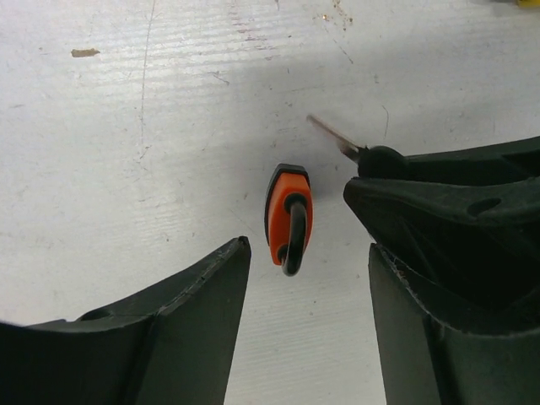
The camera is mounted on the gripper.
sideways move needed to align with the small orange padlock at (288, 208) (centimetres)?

1 to the left

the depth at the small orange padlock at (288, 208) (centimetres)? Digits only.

17

